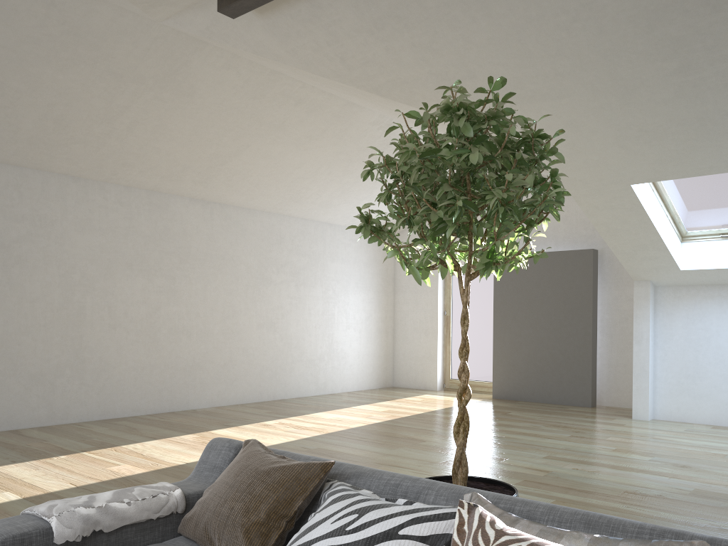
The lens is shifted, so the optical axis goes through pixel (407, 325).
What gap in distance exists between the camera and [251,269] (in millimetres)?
9006

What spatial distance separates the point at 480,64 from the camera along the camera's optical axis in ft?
16.0

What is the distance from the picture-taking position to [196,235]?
27.2ft

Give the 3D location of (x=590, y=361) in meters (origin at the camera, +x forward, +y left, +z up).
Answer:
(8.91, -2.58, -0.51)

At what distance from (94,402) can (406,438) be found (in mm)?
3719

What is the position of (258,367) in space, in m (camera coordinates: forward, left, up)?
(9.12, 2.16, -0.62)

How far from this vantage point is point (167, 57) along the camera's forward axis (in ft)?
18.9

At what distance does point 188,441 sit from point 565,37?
479 cm

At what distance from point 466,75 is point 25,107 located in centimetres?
409

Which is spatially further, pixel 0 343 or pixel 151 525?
pixel 0 343

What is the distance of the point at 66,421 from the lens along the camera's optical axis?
7036 mm

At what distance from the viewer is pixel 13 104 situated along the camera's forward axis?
227 inches

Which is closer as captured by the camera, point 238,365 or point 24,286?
point 24,286

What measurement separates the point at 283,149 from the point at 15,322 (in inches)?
139

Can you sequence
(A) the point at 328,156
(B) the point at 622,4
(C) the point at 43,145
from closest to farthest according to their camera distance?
(B) the point at 622,4 → (C) the point at 43,145 → (A) the point at 328,156

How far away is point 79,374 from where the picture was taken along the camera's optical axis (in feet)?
23.4

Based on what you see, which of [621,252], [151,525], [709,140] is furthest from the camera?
[621,252]

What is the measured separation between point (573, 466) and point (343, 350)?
232 inches

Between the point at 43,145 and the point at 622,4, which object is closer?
the point at 622,4

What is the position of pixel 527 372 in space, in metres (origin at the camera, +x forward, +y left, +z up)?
(9.51, -1.81, -0.72)

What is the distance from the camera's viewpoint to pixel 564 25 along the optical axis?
4.35 meters

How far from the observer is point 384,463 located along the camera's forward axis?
206 inches

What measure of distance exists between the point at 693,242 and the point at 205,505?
21.7 feet
